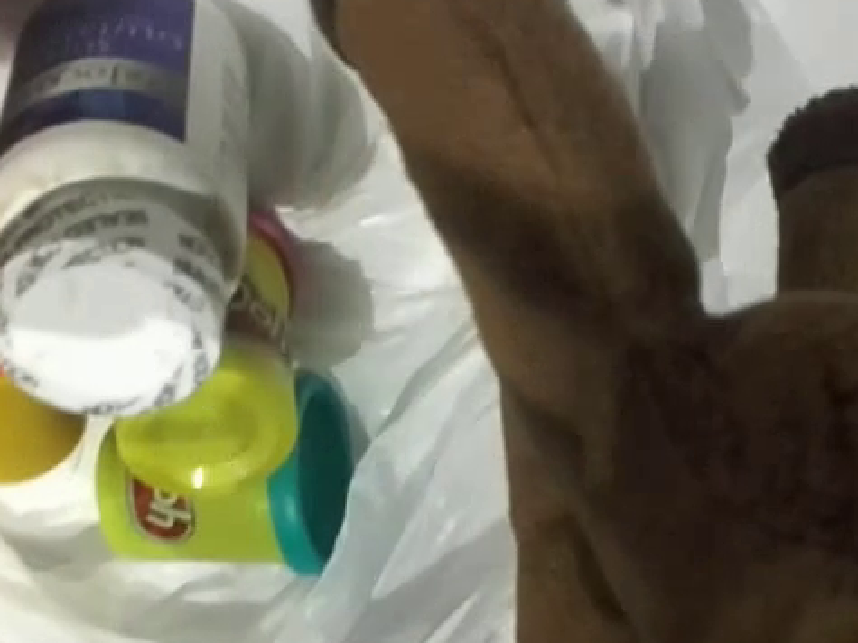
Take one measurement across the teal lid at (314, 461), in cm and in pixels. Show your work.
Physical size ≈ 5.1 cm
Edges: (292, 569), (331, 382)
Size in pixels = √((331 - 292)² + (569 - 382)²) = 191 px
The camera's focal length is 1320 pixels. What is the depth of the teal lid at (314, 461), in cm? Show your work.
Depth = focal length × physical size / size in pixels = 1320 × 5.1 / 191 = 35.2 cm
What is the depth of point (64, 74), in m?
0.239
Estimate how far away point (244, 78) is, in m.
0.271
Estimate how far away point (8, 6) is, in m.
0.268
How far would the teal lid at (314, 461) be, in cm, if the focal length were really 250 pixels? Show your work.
Depth = focal length × physical size / size in pixels = 250 × 5.1 / 191 = 6.7 cm
